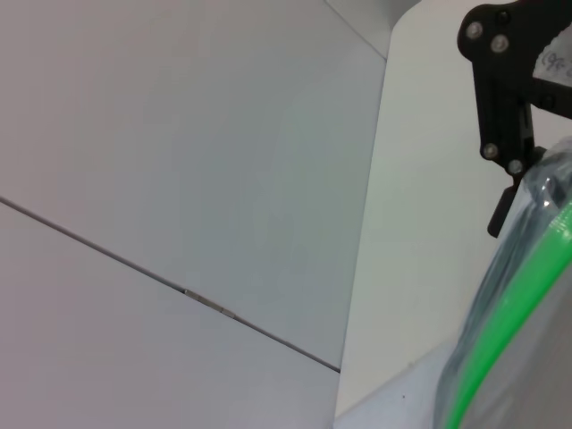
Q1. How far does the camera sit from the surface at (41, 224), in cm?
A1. 33.5 cm.

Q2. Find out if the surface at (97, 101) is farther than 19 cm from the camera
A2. Yes.

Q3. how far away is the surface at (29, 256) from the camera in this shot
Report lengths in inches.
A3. 12.8 in.

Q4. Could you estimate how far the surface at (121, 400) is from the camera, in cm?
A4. 33.7 cm.

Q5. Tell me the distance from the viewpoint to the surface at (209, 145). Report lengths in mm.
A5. 443 mm.

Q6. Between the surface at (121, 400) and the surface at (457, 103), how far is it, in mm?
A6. 390 mm.

